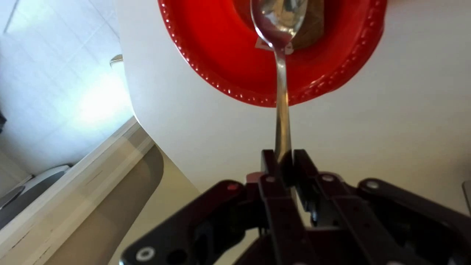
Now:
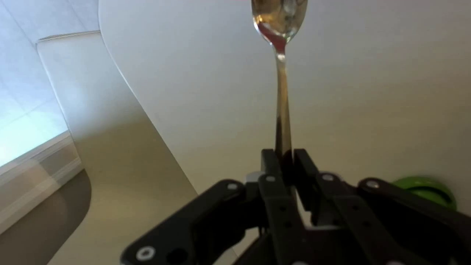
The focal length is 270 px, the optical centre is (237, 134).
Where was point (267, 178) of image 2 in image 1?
on the gripper
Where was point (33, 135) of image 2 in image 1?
[124, 100]
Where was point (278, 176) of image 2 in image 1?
on the gripper
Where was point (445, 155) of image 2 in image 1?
hidden
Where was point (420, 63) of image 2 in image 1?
[340, 153]
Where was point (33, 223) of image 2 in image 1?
[129, 183]
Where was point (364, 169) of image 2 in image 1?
hidden
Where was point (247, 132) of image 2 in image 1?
[233, 176]
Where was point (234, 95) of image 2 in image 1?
[220, 156]
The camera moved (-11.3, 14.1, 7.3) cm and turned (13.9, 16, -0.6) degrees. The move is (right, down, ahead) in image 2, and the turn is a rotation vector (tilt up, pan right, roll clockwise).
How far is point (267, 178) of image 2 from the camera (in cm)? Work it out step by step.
In image 1: it moves with the camera, so can't triangulate
Estimated depth ≈ 12.8 cm
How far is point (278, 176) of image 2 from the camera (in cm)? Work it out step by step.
In image 1: it moves with the camera, so can't triangulate
Estimated depth ≈ 13.0 cm
